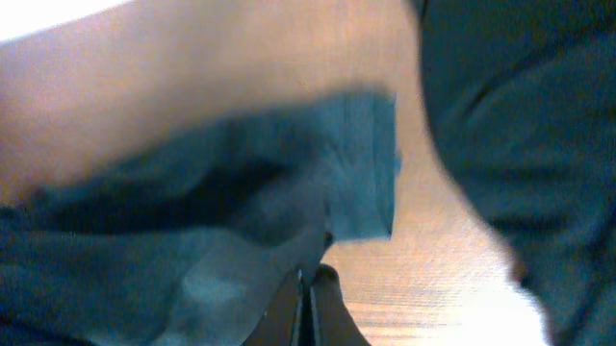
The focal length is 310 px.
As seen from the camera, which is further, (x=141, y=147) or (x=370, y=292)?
(x=141, y=147)

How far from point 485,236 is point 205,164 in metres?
0.281

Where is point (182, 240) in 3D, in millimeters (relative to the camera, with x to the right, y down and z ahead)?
(-128, 72, 325)

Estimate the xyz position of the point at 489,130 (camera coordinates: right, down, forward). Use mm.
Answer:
(151, -34, 254)

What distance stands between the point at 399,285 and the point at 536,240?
0.359ft

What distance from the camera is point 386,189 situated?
0.930 ft

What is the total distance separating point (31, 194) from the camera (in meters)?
0.427

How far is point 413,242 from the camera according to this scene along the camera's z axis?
272 millimetres

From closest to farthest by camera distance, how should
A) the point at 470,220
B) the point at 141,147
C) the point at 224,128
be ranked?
the point at 470,220
the point at 224,128
the point at 141,147

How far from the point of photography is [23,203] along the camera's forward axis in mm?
429

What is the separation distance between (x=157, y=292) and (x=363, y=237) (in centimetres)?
22.0

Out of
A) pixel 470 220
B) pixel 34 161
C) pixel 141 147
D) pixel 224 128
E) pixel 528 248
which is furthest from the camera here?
pixel 34 161

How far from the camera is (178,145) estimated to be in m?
0.359

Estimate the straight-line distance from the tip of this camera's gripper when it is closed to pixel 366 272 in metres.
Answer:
0.203

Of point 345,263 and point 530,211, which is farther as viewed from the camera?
point 345,263

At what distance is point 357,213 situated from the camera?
11.35 inches

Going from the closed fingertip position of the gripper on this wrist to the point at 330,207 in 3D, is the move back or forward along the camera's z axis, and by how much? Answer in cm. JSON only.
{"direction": "forward", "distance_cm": 20.2}

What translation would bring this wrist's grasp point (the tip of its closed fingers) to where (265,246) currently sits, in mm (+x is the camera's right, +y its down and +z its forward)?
(-39, 38, 211)

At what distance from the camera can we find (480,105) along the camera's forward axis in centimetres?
25.8

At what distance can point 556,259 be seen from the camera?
0.709 ft

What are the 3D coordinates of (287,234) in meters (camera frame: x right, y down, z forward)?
(-0.017, 0.060, 0.303)

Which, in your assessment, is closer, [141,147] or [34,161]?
[141,147]

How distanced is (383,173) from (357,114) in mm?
62

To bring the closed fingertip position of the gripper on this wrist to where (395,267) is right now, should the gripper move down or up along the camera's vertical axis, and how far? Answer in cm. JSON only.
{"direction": "down", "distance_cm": 4.9}

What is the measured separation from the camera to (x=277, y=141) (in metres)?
0.322

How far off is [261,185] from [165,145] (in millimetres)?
136

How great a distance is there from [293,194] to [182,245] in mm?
129
